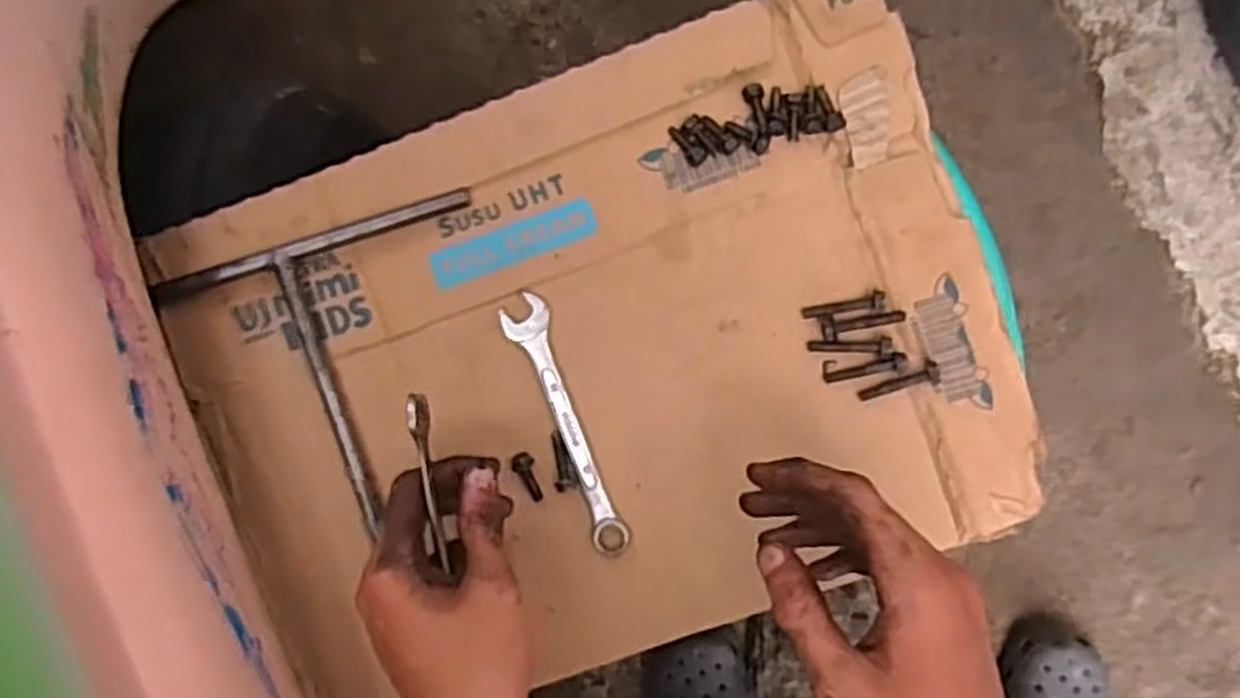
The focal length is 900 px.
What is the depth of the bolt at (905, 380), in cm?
45.5
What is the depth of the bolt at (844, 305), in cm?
44.9
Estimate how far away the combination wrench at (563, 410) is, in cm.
46.7
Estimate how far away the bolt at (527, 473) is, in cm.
46.8
